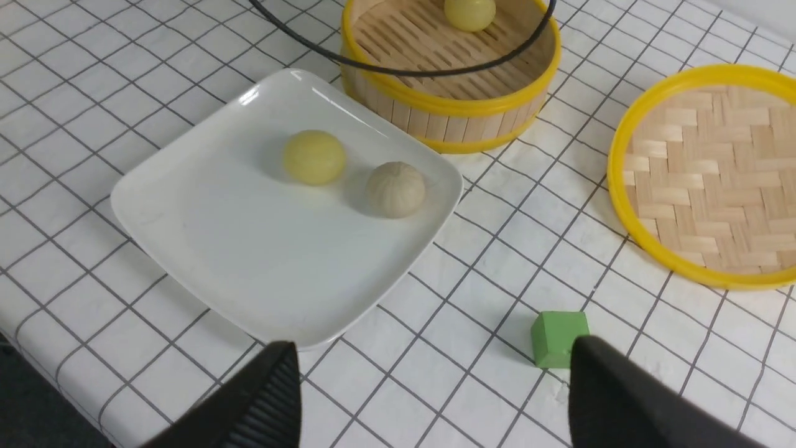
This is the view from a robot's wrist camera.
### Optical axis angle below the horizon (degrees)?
56

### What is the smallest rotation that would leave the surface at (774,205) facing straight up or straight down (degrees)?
21

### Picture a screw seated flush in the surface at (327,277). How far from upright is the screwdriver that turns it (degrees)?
0

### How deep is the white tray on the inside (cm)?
1.5

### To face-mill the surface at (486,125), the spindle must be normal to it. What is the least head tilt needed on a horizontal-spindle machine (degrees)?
2

